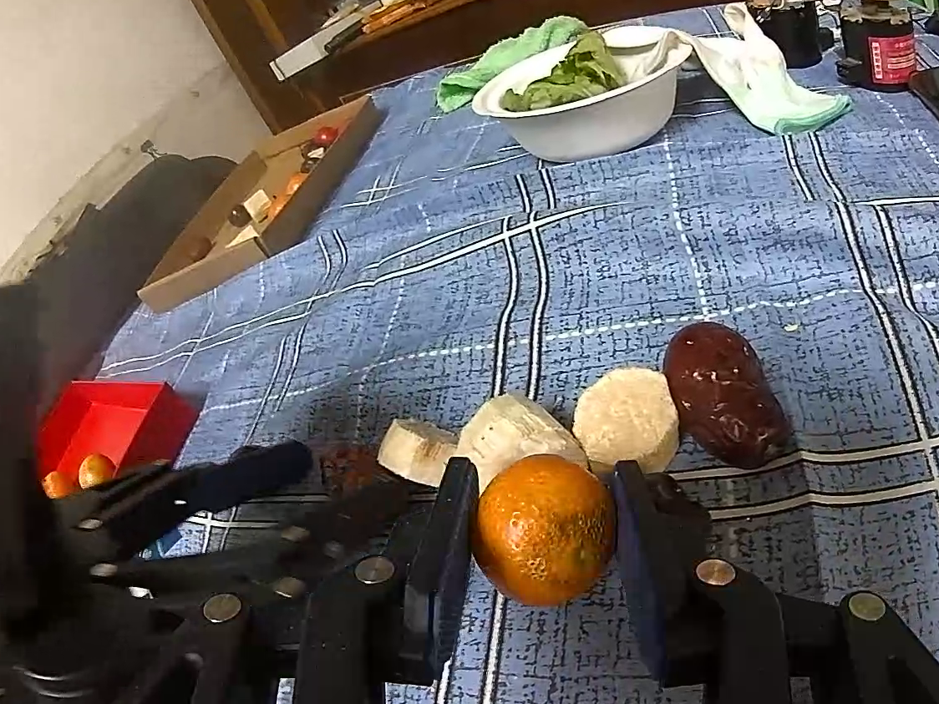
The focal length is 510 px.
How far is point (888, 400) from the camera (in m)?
0.142
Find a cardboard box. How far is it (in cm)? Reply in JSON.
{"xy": [271, 220], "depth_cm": 40.8}
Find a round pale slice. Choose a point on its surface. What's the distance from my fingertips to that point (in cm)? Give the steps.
Where the fingertips would meet: pixel (541, 481), depth ≈ 12.9 cm
Round pale slice: pixel (627, 420), depth ≈ 15.2 cm
Forward = object depth - fingertip depth = 15.2 - 12.9 = 2.3 cm
Right of the fingertips ≈ 2.6 cm
Down from the fingertips ≈ -1.2 cm
Distance = √(forward² + right² + down²) = √(2.3² + 2.6² + (-1.2)²) = 3.7 cm
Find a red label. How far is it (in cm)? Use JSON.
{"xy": [876, 57], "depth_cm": 25.4}
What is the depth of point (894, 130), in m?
0.230
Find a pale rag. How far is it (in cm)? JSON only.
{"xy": [763, 86], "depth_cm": 27.6}
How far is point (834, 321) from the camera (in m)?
0.170
